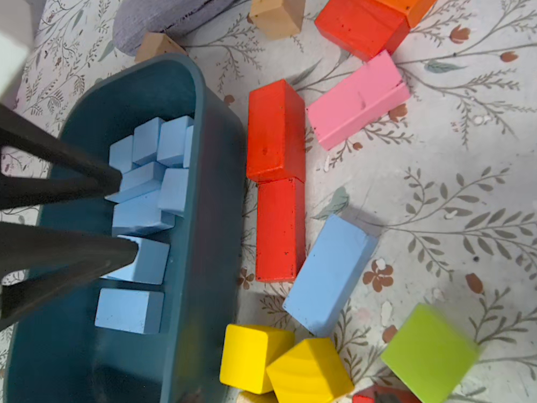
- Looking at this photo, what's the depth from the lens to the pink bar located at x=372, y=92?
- It's about 21.7cm away.
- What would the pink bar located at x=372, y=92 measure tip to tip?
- I'd guess 5.9cm.
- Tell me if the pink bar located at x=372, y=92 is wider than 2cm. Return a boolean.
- True
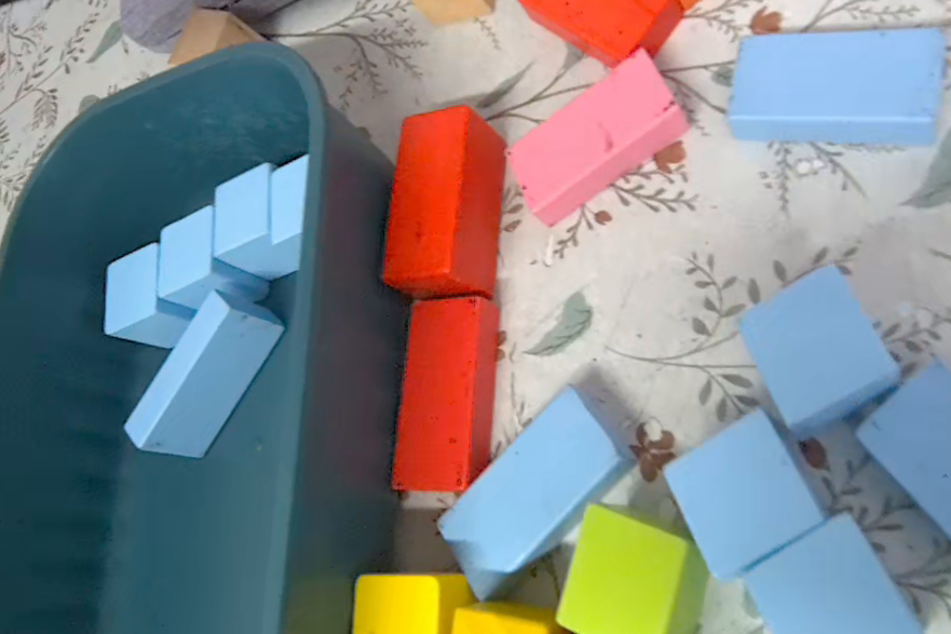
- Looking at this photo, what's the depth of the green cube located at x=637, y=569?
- It's about 18.7cm away.
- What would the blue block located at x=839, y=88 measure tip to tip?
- I'd guess 6.0cm.
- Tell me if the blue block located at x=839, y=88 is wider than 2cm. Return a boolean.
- True
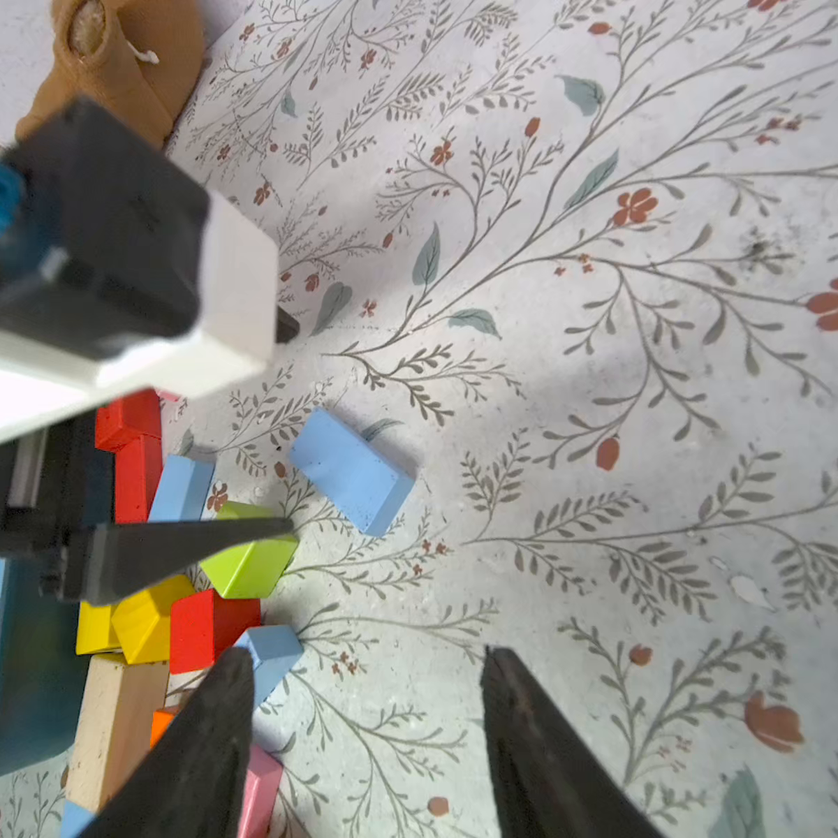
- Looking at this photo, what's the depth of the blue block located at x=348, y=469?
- It's about 21.1cm away.
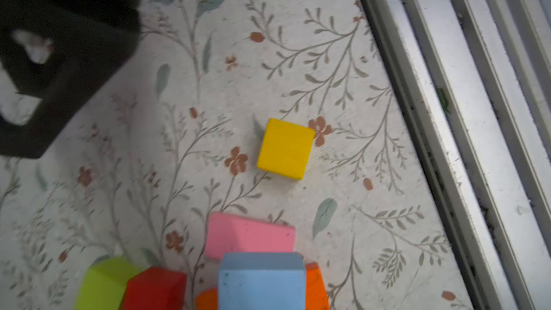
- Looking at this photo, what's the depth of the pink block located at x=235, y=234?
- It's about 16.8cm away.
